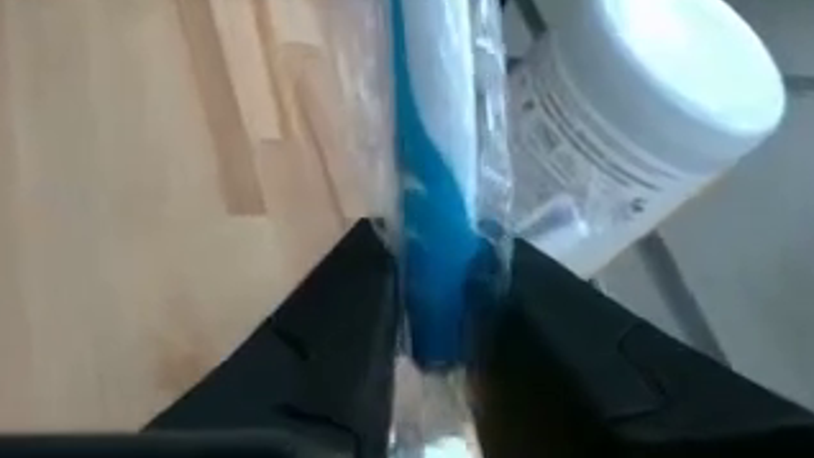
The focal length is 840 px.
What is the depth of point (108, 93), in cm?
49.1
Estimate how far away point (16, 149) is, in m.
0.445
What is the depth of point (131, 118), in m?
0.488
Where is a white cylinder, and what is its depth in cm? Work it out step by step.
Pixel: (646, 85)
Edges: (542, 38), (695, 190)
Size in pixels = sqrt((695 - 542)**2 + (190 - 38)**2) = 216 px
Physical size ~ 9.6 cm
Depth = focal length * physical size / size in pixels = 840 * 9.6 / 216 = 37.3 cm
